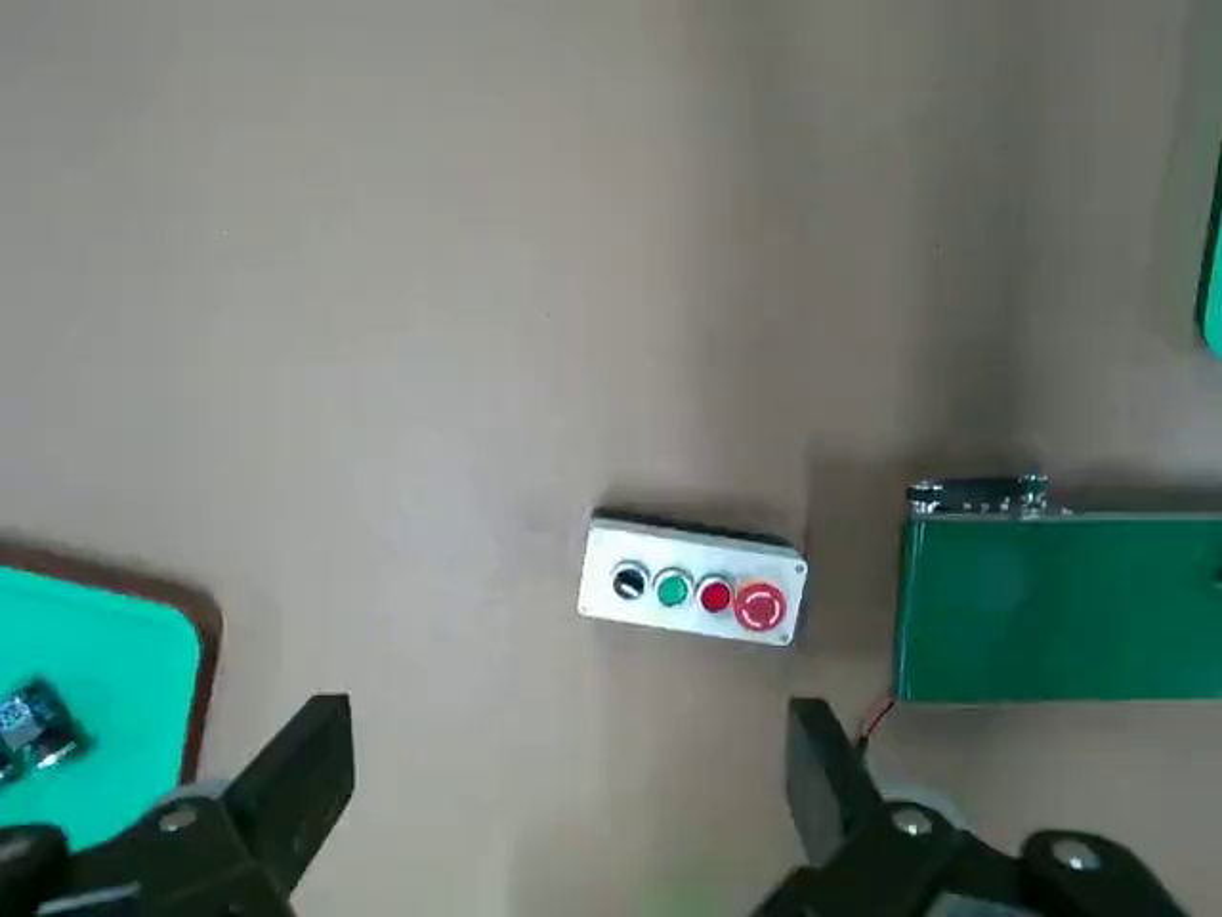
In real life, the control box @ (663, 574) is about 16.9 centimetres long.
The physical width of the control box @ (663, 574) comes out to 8.1 centimetres.
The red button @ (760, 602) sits 55.2 centimetres from the camera.
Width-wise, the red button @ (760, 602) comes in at 3.8 centimetres.
